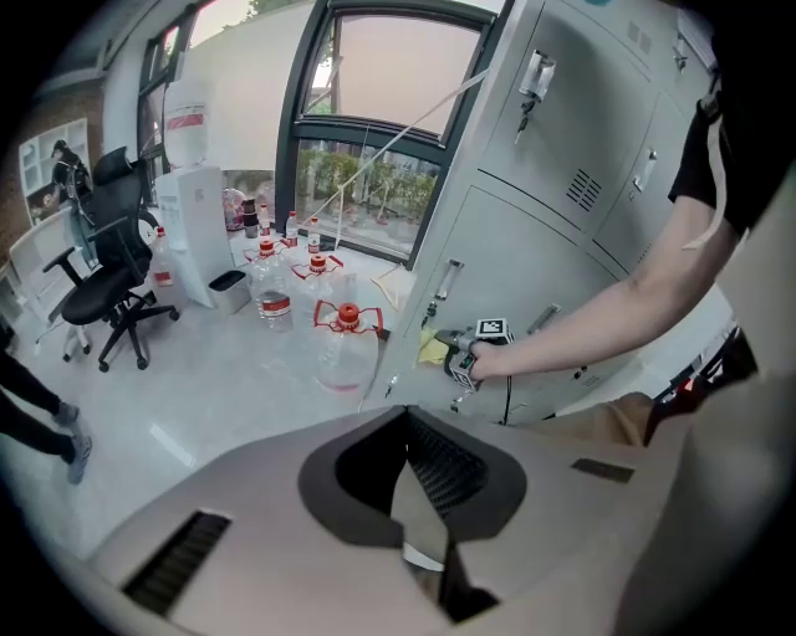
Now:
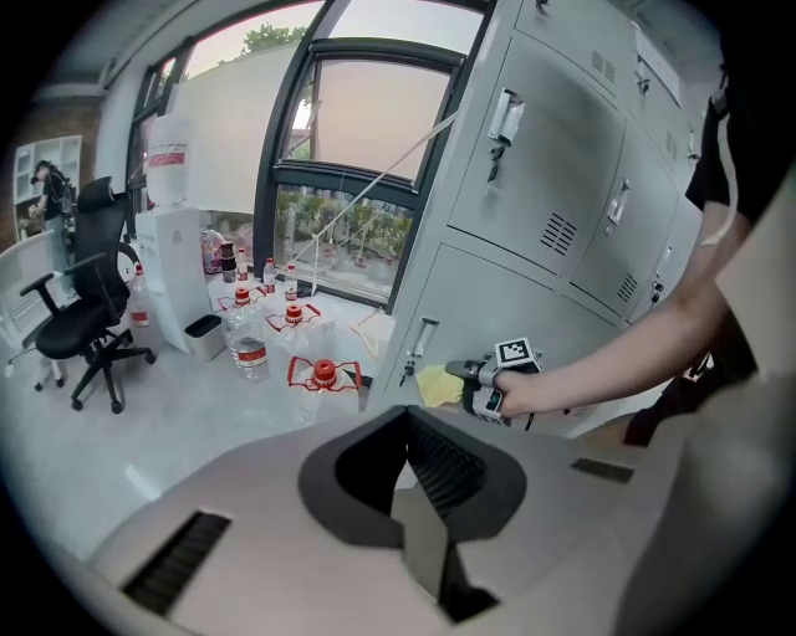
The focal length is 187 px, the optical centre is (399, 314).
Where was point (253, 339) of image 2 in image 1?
[276, 291]
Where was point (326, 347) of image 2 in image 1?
[349, 296]
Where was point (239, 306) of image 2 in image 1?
[263, 257]
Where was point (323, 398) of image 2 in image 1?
[347, 339]
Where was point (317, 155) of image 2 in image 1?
[339, 110]
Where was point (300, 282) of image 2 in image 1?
[322, 236]
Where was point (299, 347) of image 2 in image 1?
[323, 294]
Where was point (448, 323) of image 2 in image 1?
[471, 268]
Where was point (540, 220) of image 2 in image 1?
[567, 174]
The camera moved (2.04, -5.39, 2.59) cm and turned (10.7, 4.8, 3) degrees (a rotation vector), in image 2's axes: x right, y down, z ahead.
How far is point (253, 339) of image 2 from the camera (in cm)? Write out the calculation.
In image 1: (276, 291)
Lens distortion: too large to triangulate
Estimated depth ≈ 80.1 cm
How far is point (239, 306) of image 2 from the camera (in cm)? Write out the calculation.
In image 1: (263, 257)
Lens distortion: too large to triangulate
Estimated depth ≈ 70.4 cm
